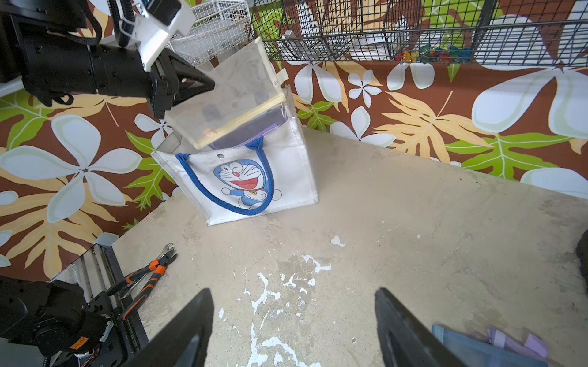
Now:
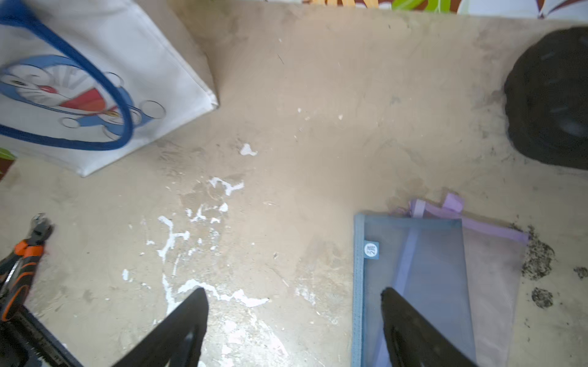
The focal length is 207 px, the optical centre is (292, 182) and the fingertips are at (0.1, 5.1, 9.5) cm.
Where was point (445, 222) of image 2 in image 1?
[529, 361]
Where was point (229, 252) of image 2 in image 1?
[312, 323]
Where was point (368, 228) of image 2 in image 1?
[447, 342]
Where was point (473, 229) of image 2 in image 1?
out of view
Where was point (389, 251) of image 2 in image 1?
out of view
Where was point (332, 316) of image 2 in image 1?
out of view
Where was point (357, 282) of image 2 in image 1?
out of view
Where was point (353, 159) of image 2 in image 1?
[430, 274]
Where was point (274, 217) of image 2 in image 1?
[356, 304]
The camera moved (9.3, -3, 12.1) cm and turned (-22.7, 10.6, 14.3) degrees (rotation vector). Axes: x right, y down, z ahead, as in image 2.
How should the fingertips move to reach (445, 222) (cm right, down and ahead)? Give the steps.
Same point in image 1: (529, 361)
Lens distortion: small, but non-square pixels can throw off triangulation
Depth by eye: about 24.7 cm
Right of the camera: about 18.3 cm
Down from the camera: about 4.4 cm
From the fingertips = (right, down, depth) - fingertips = (18.3, 4.4, 24.7) - (0.1, 5.1, 9.5) = (18.2, -0.7, 15.2) cm
Between the fingers? no
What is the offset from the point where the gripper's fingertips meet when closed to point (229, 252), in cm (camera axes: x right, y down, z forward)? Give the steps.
Same point in image 1: (312, 323)
Lens distortion: small
With the camera's turn undone = (312, 323) rotated by (22.7, -10.6, -14.3) degrees = (293, 221)
Disparity in x = 293 - 229 = 64 px
Pixels from centre = 293 - 292 = 1 px
Depth = (focal length * move right - pixels from centre * move ahead) / disparity = (207 * 9.3 - 1 * 12.1) / 64 = (1925.1 - 12.1) / 64 = 1913 / 64 = 29.9 cm
Right of the camera: about -9.2 cm
Down from the camera: about 9.5 cm
From the fingertips = (right, down, depth) - fingertips = (-9.2, 9.5, 29.9) - (0.1, 5.1, 9.5) = (-9.3, 4.4, 20.4) cm
Between the fingers? no
